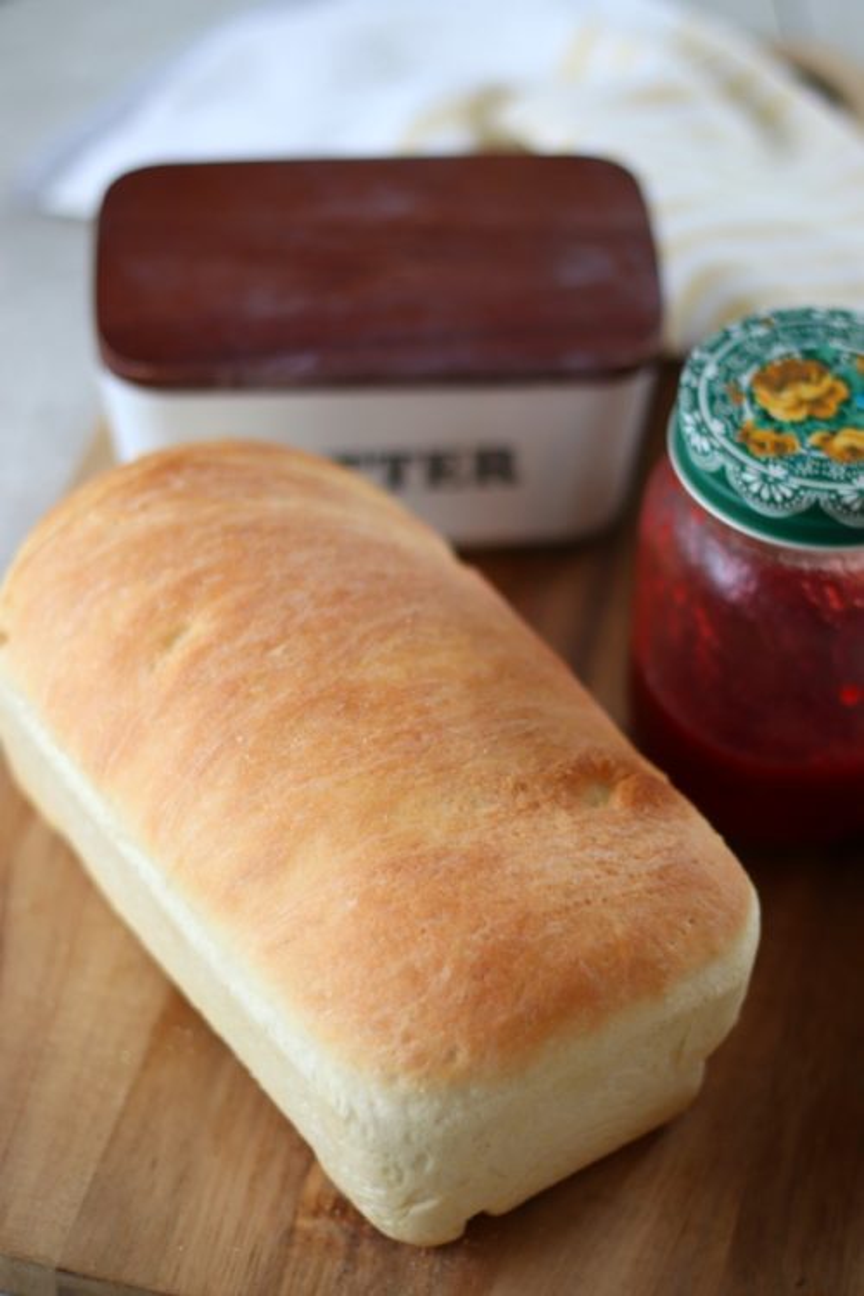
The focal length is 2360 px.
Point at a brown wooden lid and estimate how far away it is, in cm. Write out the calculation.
Location: (375, 270)
Edges: (101, 275), (655, 270)
Size in pixels = √((655 − 101)² + (275 − 270)²) = 554 px
Actual size ≈ 16.5 cm
Depth = focal length × actual size ÷ size in pixels = 2360 × 16.5 ÷ 554 = 70.3 cm
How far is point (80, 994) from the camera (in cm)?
62.8
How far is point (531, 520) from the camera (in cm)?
73.4
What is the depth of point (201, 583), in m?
0.603
